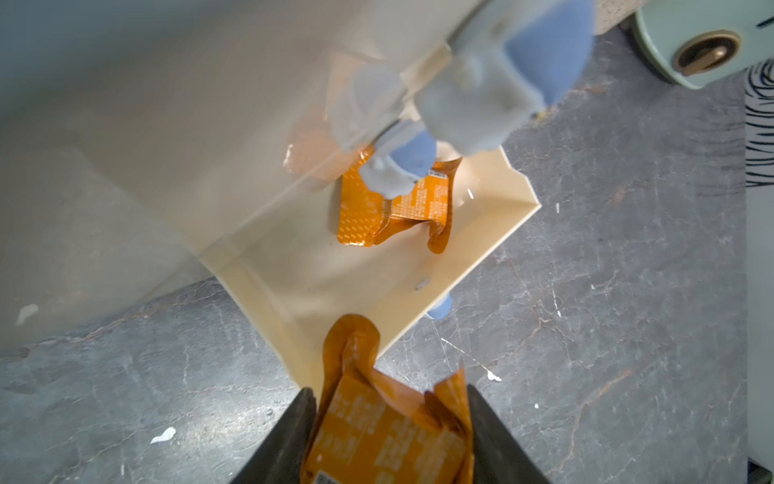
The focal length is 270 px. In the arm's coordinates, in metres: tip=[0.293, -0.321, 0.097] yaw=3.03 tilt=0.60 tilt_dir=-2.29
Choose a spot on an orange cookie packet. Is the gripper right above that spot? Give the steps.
Orange cookie packet: pixel (377, 436)
Where the gripper would land: (384, 397)
Gap right in the image ≈ -0.010 m
Gap up in the image ≈ 0.001 m
Image right, in the arm's axes = (cos(yaw), sin(yaw)) = (cos(3.03), sin(3.03)) = (-0.994, 0.111)
Image up, in the arm's axes = (-sin(yaw), cos(yaw)) = (-0.111, -0.994)
Move = gap right × image right + gap up × image up = -0.010 × (-0.994, 0.111) + 0.001 × (-0.111, -0.994) = (0.010, -0.002) m
New position = tip + move = (0.293, -0.321) + (0.010, -0.002) = (0.303, -0.323) m
Length of the move = √(0.010² + (-0.002)²) = 0.010 m
Lined up (within 0.02 m)? 0.010 < 0.02, so yes
